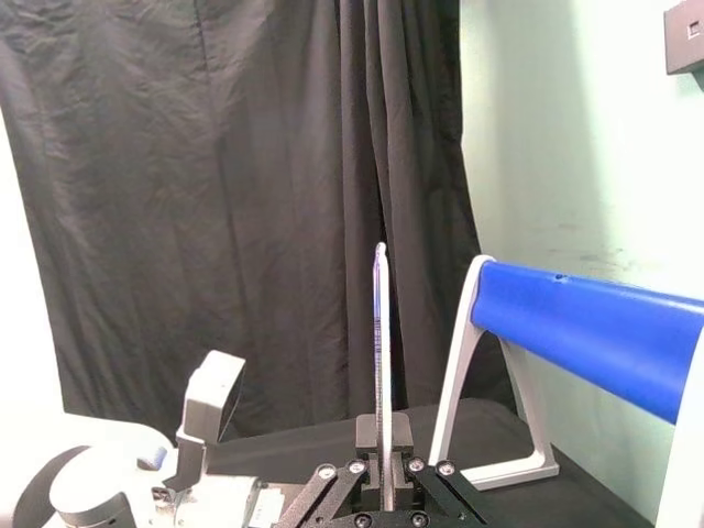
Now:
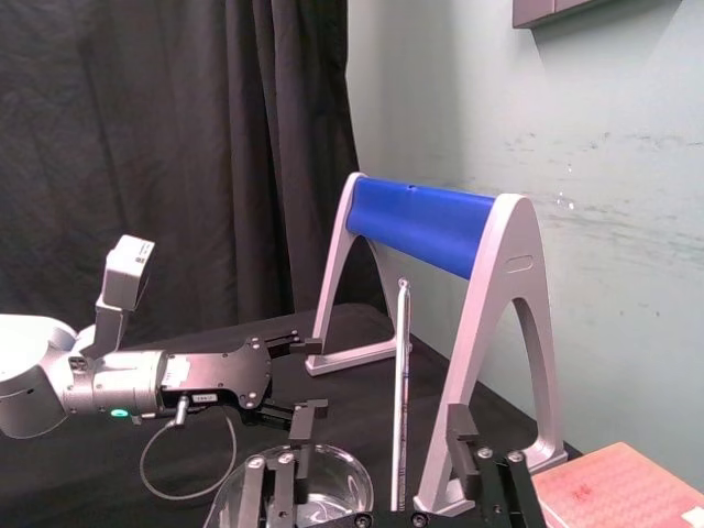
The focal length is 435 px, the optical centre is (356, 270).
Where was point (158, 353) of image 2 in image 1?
[251, 480]
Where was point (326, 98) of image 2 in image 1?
[441, 172]
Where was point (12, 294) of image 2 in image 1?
[148, 367]
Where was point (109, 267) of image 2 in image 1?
[190, 397]
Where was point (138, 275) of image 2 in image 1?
[219, 405]
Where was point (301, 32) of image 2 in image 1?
[415, 110]
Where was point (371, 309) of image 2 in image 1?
[499, 408]
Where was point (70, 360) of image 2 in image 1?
[153, 490]
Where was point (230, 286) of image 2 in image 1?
[341, 367]
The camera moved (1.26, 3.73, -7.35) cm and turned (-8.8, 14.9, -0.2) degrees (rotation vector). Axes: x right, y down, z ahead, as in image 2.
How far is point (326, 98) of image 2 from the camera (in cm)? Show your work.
In image 1: (441, 172)
Lens distortion: small
Without the rotation = (441, 172) rotated by (8.8, -14.9, 0.2) degrees = (328, 101)
Parallax in y = 101 - 98 = 3 px, too small to triangulate
Depth ~ 101.2 cm
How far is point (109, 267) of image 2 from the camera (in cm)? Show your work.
In image 1: (190, 397)
Lens distortion: small
Without the rotation = (190, 397) rotated by (8.8, -14.9, 0.2) degrees = (51, 339)
Parallax in y = 339 - 267 = 72 px
Pixels from centre = 339 - 270 = 69 px
Depth = (focal length * move down - pixels from centre * move ahead) / parallax = (435 * 3.73 - 69 * (-7.35)) / 72 = (1622.55 - (-507.15)) / 72 = 2129.7 / 72 = 29.6 cm
